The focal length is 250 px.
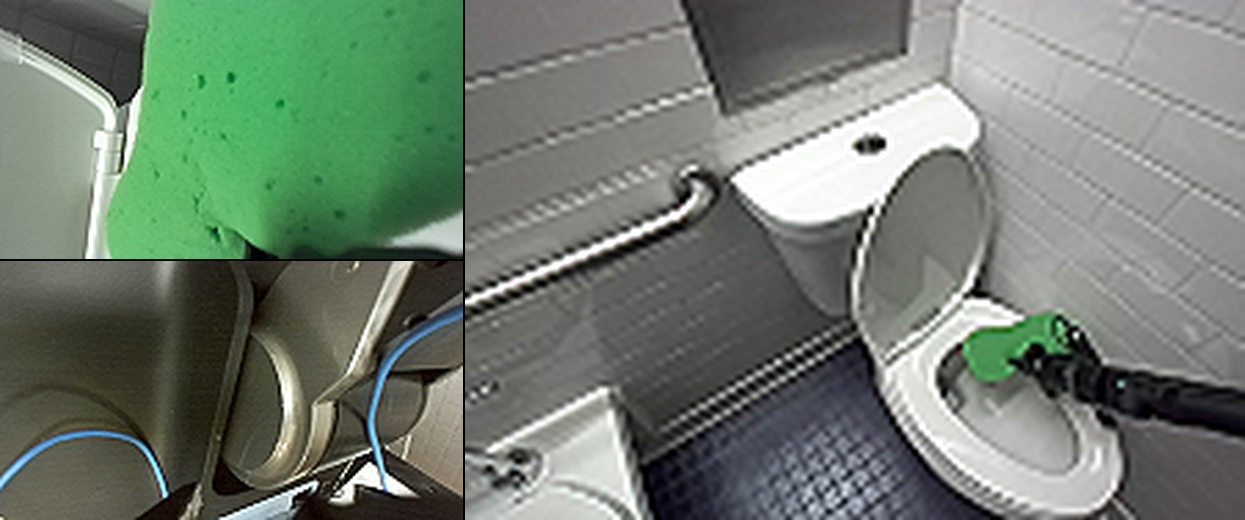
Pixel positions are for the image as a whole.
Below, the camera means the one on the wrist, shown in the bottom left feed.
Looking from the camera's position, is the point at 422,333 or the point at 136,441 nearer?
the point at 422,333

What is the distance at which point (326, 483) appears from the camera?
375 mm

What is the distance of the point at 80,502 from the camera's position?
172 millimetres

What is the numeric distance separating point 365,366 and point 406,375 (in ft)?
0.312

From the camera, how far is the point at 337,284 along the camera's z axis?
0.120m

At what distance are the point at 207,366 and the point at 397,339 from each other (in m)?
0.104

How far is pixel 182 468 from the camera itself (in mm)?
199

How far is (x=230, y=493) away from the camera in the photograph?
0.224 metres

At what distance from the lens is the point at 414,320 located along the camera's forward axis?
4.22 inches

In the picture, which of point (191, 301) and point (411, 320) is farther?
point (191, 301)

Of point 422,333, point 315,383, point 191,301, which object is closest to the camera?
point 422,333

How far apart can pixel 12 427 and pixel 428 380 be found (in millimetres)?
290

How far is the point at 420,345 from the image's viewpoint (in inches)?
4.47

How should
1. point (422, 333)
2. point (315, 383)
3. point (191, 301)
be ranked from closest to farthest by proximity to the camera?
point (422, 333) → point (315, 383) → point (191, 301)

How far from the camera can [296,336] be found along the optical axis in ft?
0.443

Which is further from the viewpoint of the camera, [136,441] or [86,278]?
[136,441]

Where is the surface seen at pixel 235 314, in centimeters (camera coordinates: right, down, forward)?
(0.4, -4.8, 14.4)

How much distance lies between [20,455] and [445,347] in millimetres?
247

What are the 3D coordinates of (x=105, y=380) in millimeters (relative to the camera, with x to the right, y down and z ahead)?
(-78, -11, 158)

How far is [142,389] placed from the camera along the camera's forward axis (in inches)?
6.72

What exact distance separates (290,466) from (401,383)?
10.8cm

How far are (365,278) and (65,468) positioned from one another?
201mm

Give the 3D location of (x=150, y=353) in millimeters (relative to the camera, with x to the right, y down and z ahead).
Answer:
(-52, -30, 165)
